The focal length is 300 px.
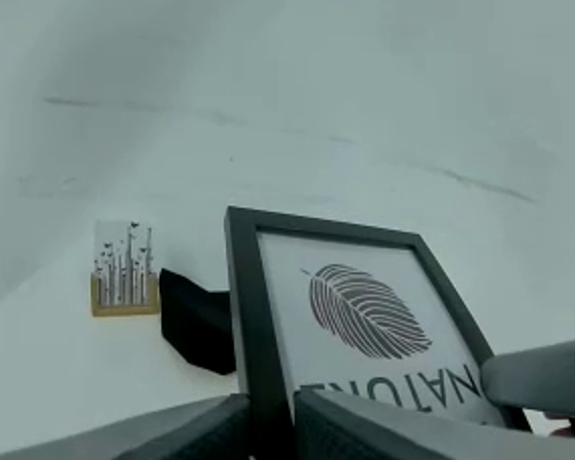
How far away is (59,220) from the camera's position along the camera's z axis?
1.519ft

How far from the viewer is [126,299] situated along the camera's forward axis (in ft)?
1.417

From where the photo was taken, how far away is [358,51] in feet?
1.569

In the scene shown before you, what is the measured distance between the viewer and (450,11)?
0.480 m

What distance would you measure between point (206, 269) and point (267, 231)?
395mm

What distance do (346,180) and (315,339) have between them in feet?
1.428

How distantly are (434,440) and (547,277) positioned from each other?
97.0 centimetres

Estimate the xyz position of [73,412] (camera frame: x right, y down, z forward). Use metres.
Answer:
(-0.221, 0.190, 0.243)

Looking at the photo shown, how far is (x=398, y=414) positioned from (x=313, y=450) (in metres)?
0.033

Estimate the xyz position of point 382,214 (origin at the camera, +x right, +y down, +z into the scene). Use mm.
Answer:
(181, -30, 574)

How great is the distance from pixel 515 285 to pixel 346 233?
0.774 m

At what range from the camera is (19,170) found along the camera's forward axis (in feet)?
1.391

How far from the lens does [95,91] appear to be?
420mm

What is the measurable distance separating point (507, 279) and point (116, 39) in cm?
98.0

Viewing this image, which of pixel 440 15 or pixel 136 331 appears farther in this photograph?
pixel 440 15

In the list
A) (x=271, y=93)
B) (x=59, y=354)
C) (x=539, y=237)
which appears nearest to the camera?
(x=59, y=354)

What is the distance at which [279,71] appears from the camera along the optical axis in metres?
0.467

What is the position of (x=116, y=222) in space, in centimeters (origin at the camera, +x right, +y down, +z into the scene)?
(-26.0, -1.3, 42.2)

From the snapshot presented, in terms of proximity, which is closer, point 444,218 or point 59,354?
point 59,354

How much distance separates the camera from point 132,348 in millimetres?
366

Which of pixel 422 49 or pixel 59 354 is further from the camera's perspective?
pixel 422 49

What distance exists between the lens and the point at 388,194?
0.565 metres

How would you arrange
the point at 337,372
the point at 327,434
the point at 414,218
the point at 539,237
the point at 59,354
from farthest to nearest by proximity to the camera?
the point at 539,237, the point at 414,218, the point at 59,354, the point at 337,372, the point at 327,434
